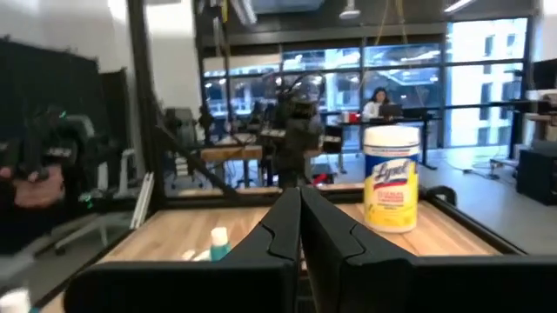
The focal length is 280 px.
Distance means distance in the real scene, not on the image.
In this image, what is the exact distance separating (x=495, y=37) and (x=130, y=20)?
17.378ft

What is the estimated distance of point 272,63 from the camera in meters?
4.43

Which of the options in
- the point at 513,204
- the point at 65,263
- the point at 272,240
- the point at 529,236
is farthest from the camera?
the point at 513,204

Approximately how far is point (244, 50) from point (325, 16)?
4.388 feet

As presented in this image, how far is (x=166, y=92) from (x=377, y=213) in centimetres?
373.8

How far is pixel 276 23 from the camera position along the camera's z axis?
4.36 m

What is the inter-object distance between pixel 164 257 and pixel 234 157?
4.064 feet

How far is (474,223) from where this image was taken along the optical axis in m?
0.57

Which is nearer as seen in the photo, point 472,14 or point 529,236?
point 529,236

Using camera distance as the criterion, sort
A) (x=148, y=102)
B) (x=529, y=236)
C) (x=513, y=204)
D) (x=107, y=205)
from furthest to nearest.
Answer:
(x=513, y=204) > (x=529, y=236) > (x=107, y=205) > (x=148, y=102)

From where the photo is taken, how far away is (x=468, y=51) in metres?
4.30

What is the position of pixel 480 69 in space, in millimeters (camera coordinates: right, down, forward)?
(3140, -1292, 4325)

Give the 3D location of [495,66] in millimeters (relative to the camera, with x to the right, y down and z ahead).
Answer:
(3352, -1339, 4302)

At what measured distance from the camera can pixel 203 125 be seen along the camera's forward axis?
2484mm

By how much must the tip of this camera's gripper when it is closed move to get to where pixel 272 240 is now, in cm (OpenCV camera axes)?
(-1.1, 0.1, -4.3)

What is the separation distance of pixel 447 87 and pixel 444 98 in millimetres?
178

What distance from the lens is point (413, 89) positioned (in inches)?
174.51

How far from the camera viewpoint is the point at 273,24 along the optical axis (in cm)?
436.8

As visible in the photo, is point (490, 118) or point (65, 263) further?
point (490, 118)

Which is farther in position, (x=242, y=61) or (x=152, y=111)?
(x=242, y=61)

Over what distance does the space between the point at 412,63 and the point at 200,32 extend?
3.17 m

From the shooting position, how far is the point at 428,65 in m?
4.36

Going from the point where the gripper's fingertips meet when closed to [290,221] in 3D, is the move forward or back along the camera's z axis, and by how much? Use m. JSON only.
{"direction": "back", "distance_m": 0.033}

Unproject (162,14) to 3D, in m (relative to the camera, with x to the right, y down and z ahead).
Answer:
(-1.461, -1.792, 3.621)

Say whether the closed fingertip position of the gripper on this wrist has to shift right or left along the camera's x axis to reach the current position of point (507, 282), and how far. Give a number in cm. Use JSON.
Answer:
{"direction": "right", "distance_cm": 1.8}

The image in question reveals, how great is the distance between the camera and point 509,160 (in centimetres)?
352.3

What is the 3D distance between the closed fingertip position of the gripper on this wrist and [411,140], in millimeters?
505
